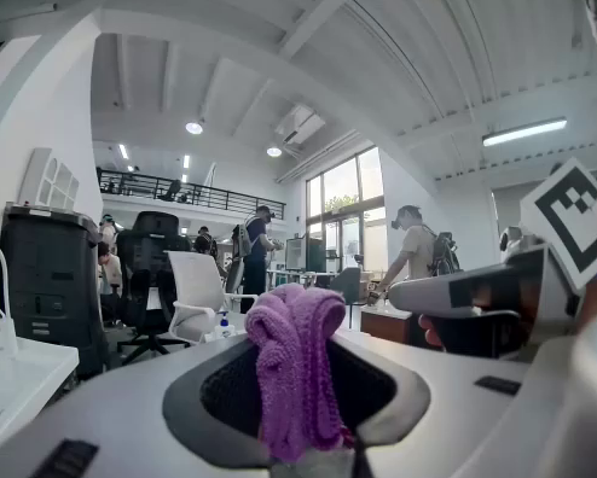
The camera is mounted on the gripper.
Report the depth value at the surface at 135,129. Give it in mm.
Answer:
Maybe 4016 mm.
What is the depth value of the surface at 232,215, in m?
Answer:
About 6.364 m.
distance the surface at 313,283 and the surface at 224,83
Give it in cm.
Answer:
570.1 cm
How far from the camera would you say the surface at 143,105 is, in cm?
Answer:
384.8 cm, roughly.
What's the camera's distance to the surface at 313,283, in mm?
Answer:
2155 mm.
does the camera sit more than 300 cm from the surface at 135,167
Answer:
yes
